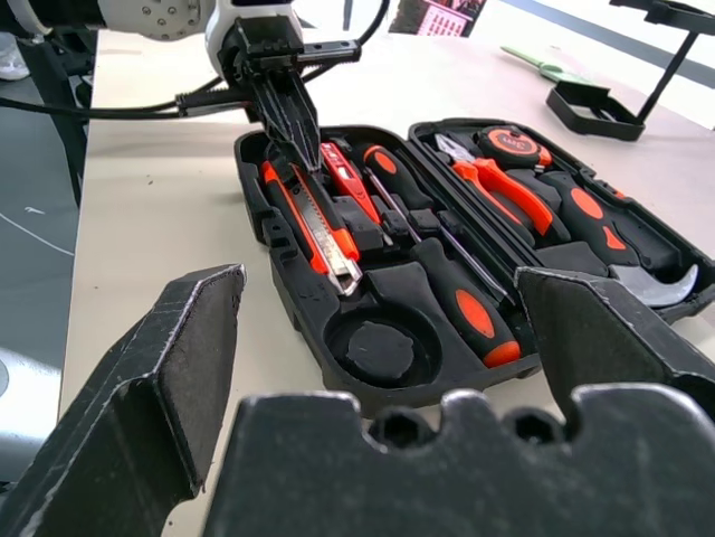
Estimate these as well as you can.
Q1. camera-to-point (134, 219) minus camera-to-point (459, 324)?
A1. 0.060m.

Q2. Compute the depth of point (629, 281) in camera coordinates.
A2. 0.277m.

Q3. Estimate the distance from the camera to point (273, 376).
A3. 0.219m.

Q4. What's the depth of point (298, 131) in this frame?
A4. 0.277m.

Q5. How much distance lies between point (669, 333) and point (459, 324), point to point?
A5. 0.167m.

Q6. Between point (298, 131) and point (134, 219), how far is it?
A6. 0.124m.

Q7. Based on this photo, what's the distance between point (629, 281) and point (273, 376)?
A7. 0.226m.

Q8. Tell me the distance from the viewpoint to point (285, 172).
A8. 0.296m.

